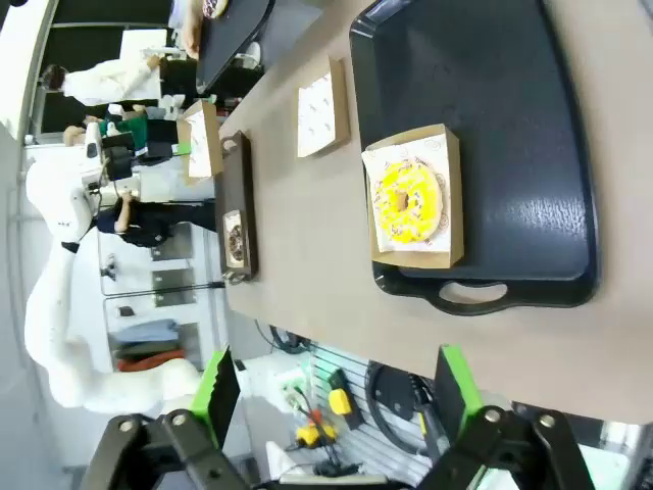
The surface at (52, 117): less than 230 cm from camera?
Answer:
no
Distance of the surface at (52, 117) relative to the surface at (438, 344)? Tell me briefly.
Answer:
Taking depth into account, the surface at (438, 344) and the surface at (52, 117) are 4677 mm apart.
